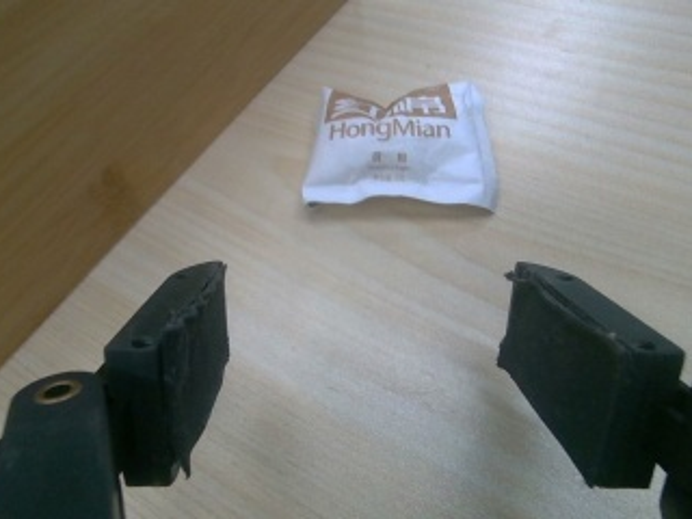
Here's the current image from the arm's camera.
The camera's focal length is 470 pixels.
From the camera's point of view, which is nearer: the white HongMian sachet located at x=401, y=143 or the spot at x=20, y=230? Reply in plain English.
That would be the spot at x=20, y=230.
Report the depth value at the spot at x=232, y=457. Reply in plain English.
Close to 11.4 centimetres.
What depth does the camera see the spot at x=174, y=340 at? Reply in plain English.
6.7 centimetres from the camera.
What's the depth of the spot at x=632, y=184 in this frame? Reply in plain English.
Its depth is about 14.5 centimetres.
